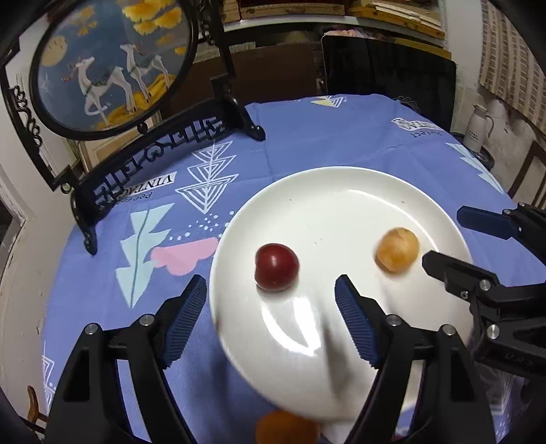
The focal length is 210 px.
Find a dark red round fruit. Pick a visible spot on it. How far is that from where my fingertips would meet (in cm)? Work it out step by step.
Where the fingertips would meet: pixel (269, 278), depth ≈ 13.1 cm
Dark red round fruit: pixel (276, 262), depth ≈ 16.3 cm
Forward = object depth - fingertip depth = 16.3 - 13.1 = 3.2 cm
Right of the fingertips ≈ 0.5 cm
Down from the fingertips ≈ -0.5 cm
Straight-line distance = sqrt(forward^2 + right^2 + down^2) = sqrt(3.2^2 + 0.5^2 + (-0.5)^2) = 3.3 cm
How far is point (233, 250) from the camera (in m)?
0.192
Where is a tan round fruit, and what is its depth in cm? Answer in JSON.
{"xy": [397, 250], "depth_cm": 15.9}
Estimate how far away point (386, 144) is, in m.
0.309
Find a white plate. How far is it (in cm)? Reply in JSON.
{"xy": [341, 204], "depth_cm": 23.3}
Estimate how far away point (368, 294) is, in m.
0.168
